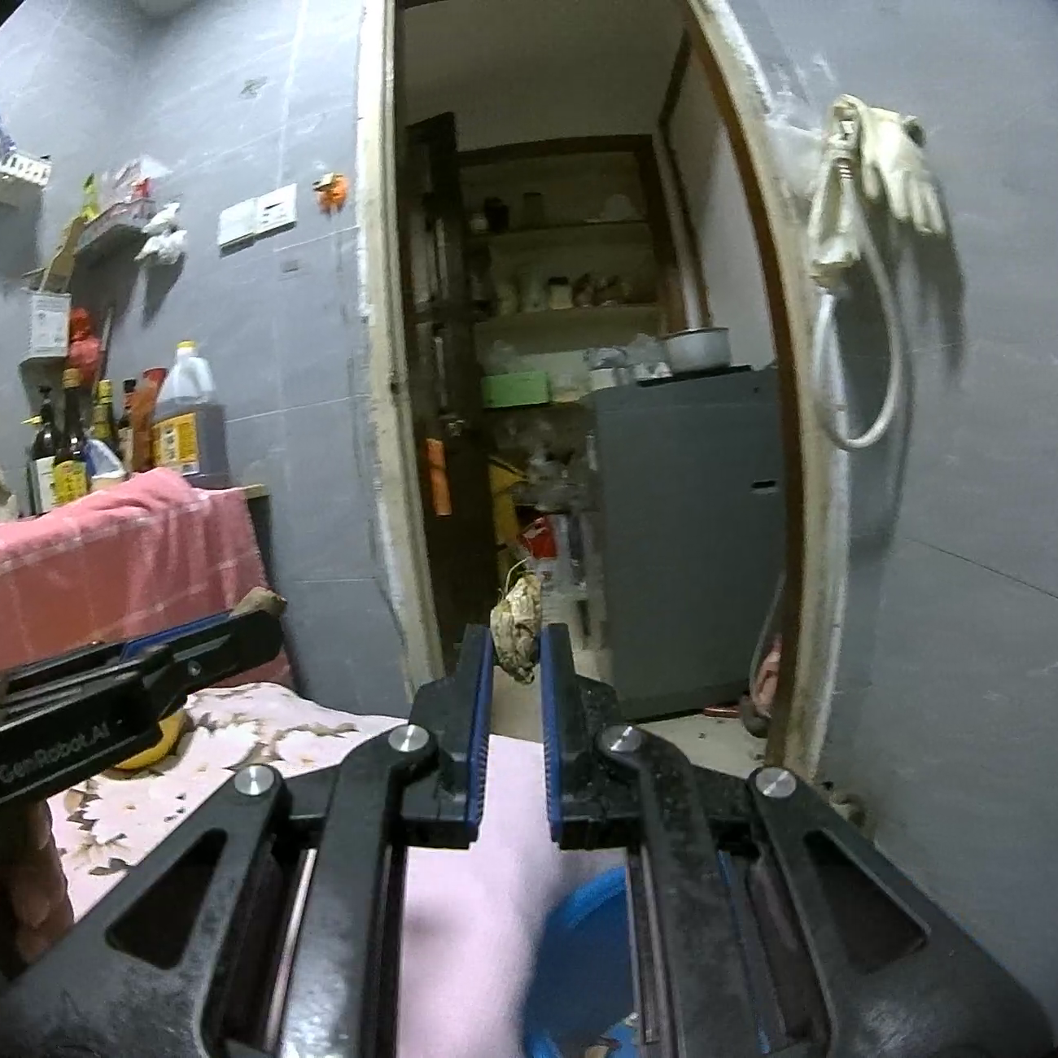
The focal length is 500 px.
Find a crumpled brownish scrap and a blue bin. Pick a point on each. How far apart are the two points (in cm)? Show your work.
Crumpled brownish scrap: at (518, 615), depth ≈ 12.9 cm
Blue bin: at (588, 929), depth ≈ 29.6 cm
Gap across the image ≈ 30.9 cm
Depth gap = 29.6 − 12.9 = 16.7 cm
Total distance = √(gap across the image² + depth gap²) = √(30.9² + 16.7²) = 35.1 cm
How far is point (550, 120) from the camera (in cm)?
161.6
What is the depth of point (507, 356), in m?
2.007
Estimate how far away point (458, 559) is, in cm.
163.3
